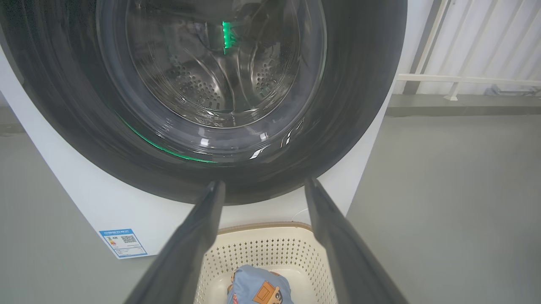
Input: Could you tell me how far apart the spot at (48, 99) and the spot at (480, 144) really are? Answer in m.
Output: roughly 1.626 m
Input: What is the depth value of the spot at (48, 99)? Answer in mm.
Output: Depth: 244 mm.
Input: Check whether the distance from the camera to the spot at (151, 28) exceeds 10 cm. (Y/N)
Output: Y
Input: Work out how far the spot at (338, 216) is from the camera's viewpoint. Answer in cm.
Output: Looks like 7.7 cm.
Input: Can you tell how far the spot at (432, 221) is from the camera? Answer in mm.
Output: It's roughly 646 mm from the lens.
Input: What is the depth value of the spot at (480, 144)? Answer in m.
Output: About 1.070 m.
